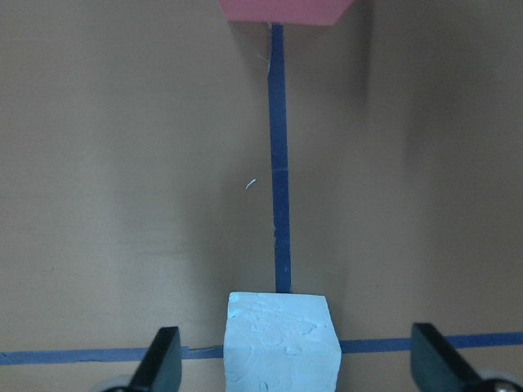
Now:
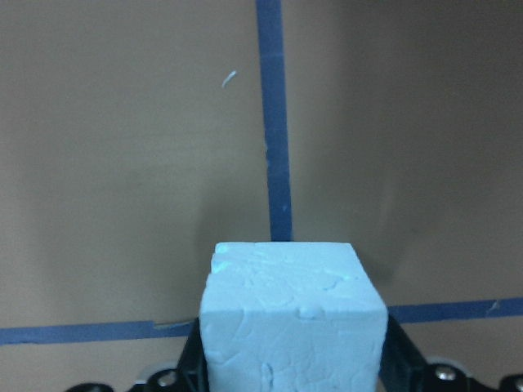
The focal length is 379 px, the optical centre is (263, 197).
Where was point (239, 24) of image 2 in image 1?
[259, 149]
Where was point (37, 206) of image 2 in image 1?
[110, 264]
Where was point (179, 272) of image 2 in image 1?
[209, 312]
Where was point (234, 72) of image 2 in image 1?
[254, 179]
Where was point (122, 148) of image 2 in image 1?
[174, 226]
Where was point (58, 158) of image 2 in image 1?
[128, 232]
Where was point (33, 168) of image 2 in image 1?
[110, 238]
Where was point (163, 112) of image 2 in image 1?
[204, 203]
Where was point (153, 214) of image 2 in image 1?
[192, 271]
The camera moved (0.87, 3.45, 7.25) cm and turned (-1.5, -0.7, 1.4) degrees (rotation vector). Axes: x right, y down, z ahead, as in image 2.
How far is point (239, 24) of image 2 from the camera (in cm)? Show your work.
Same point in image 1: (259, 149)
Lens distortion: small
With the camera's turn undone = (259, 149) rotated by (1.5, 0.7, -1.4) degrees = (262, 139)
Disparity in y = 139 - 24 = 115 px
Pixels from centre = 139 - 197 = -58 px
Depth = (focal length * move down - pixels from centre * move ahead) / disparity = (379 * 3.45 - (-58) * 7.25) / 115 = (1307.55 - (-420.5)) / 115 = 1728.05 / 115 = 15.0 cm
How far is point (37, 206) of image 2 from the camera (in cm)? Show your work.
Same point in image 1: (110, 264)
Lens distortion: small
With the camera's turn undone = (110, 264) rotated by (1.5, 0.7, -1.4) degrees = (118, 257)
Disparity in x = 118 - 37 = 81 px
Pixels from centre = 118 - 263 = -145 px
Depth = (focal length * move right - pixels from centre * move ahead) / disparity = (379 * 0.87 - (-145) * 7.25) / 81 = (329.73 - (-1051.25)) / 81 = 1380.98 / 81 = 17.0 cm
